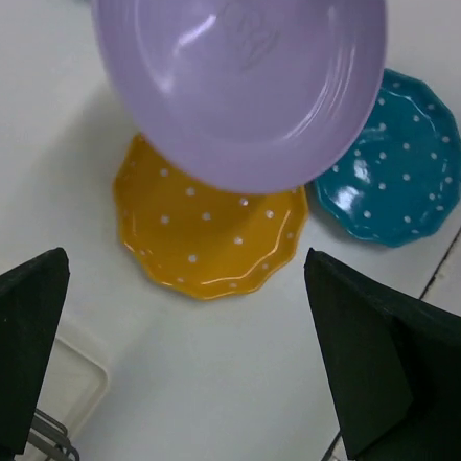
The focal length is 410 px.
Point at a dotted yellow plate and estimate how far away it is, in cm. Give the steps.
Pixel: (205, 241)
Edge pixels: (115, 199), (292, 257)
Apparent size = √((292 − 115)² + (257 − 199)²) = 186 px
Actual size ≈ 18.4 cm
Depth = focal length × actual size ÷ apparent size = 410 × 18.4 ÷ 186 = 40.6 cm
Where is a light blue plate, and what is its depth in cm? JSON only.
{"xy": [393, 188], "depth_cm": 45.8}
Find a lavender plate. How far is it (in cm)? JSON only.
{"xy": [245, 63], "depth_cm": 25.2}
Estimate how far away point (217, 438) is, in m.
0.41
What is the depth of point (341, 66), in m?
0.26
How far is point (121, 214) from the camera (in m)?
0.39
